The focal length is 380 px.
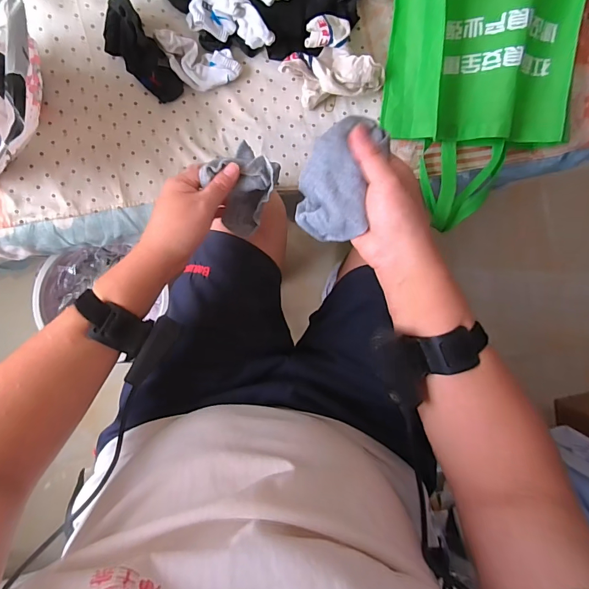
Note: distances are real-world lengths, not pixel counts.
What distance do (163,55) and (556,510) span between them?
67.9cm

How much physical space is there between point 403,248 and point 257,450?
0.215 m

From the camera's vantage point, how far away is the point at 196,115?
55.6cm

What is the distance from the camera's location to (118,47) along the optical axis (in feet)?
1.645

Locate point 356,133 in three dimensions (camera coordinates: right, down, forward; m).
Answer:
(0.054, -0.148, 0.332)

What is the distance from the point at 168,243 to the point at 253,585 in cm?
25.9

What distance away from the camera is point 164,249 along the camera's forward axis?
1.144 ft

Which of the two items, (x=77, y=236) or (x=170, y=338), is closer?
(x=170, y=338)

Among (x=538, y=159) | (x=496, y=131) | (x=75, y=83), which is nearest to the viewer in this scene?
(x=75, y=83)

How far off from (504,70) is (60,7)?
0.681 meters

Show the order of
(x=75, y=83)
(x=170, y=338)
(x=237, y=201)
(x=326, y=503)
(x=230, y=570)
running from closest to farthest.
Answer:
(x=230, y=570) < (x=326, y=503) < (x=170, y=338) < (x=237, y=201) < (x=75, y=83)

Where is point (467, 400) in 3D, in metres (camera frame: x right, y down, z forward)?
(0.147, 0.087, 0.370)

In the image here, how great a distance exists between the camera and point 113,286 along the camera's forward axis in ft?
1.093

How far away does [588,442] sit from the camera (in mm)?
967

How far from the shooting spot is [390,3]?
579mm

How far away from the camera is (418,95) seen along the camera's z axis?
0.590 m

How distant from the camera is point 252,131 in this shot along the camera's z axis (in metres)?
0.573

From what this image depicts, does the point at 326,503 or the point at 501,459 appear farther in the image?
the point at 501,459

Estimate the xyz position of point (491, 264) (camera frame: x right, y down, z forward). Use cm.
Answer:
(56.4, -10.3, 117.7)

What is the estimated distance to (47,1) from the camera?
47.0 centimetres

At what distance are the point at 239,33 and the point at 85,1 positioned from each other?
243 millimetres

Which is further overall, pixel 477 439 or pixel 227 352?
pixel 227 352

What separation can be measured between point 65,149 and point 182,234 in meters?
0.323
